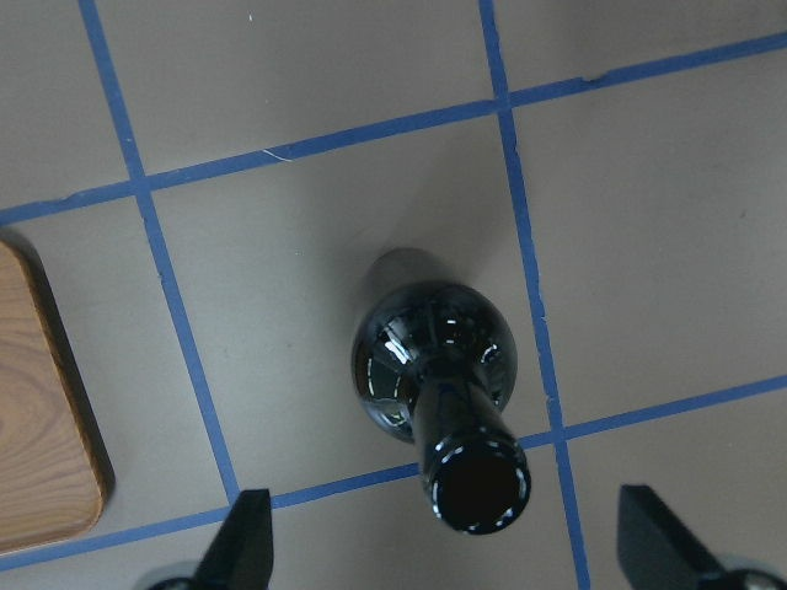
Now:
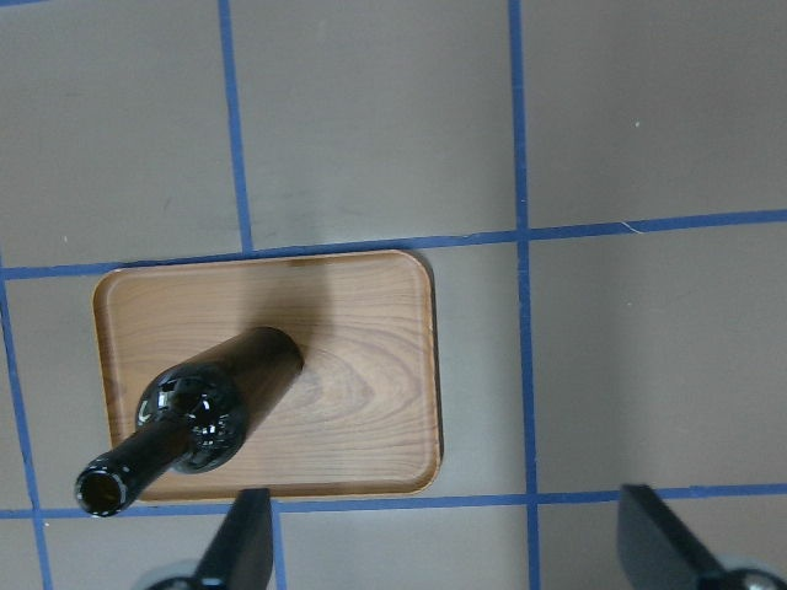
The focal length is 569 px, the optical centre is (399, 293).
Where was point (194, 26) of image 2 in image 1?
out of view
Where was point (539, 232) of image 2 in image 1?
[160, 179]
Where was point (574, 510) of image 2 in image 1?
[292, 509]
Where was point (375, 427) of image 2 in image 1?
[16, 462]
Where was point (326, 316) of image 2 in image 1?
out of view
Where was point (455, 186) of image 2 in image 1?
[32, 133]
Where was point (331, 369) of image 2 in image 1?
out of view
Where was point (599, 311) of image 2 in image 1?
[263, 268]
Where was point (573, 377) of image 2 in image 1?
[251, 355]
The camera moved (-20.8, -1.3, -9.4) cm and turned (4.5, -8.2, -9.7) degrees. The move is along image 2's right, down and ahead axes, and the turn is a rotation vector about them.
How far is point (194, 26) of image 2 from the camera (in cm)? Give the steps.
Match in image 1: out of view, so can't triangulate
Depth ≈ 48.9 cm
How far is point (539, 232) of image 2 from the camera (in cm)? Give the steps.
Match in image 1: (160, 179)
Lens distortion: small
Corrected for the turn = (160, 179) rotated by (-4.5, 8.2, 9.7) degrees = (271, 199)
Parallax in x = 271 − 539 = -268 px
Pixels from centre = 271 − 399 = -128 px
Depth = (focal length × move right − pixels from centre × move ahead) / parallax = (569 × (-20.8) − (-128) × (-9.4)) / (-268) = (-11835.2 − 1203.2) / (-268) = -13038.4 / (-268) = 48.7 cm
